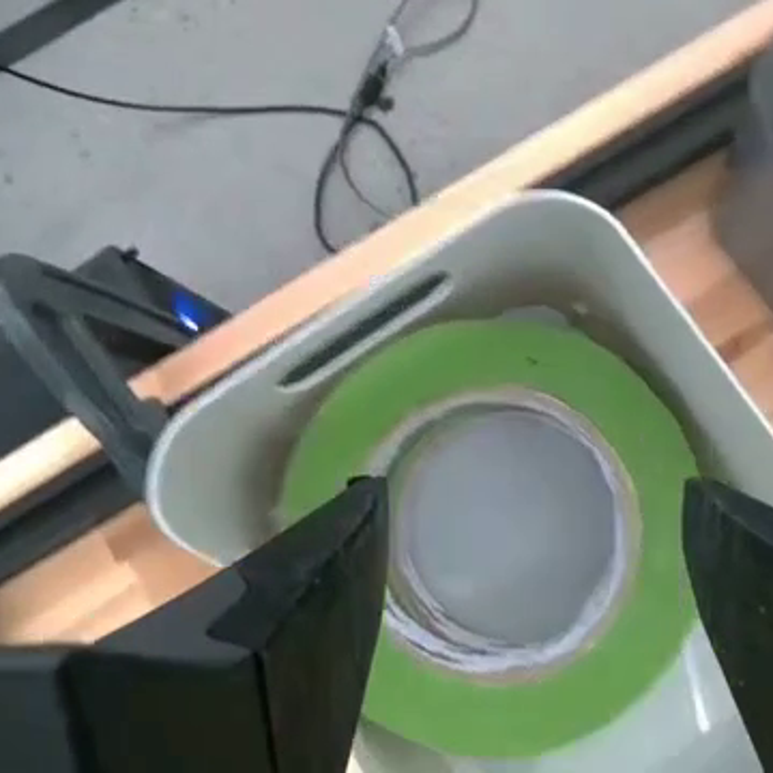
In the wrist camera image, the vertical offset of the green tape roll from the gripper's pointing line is 9.4 centimeters down.
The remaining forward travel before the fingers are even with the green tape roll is 5.2 centimeters.
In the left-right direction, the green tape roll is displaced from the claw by 1.3 centimeters to the left.
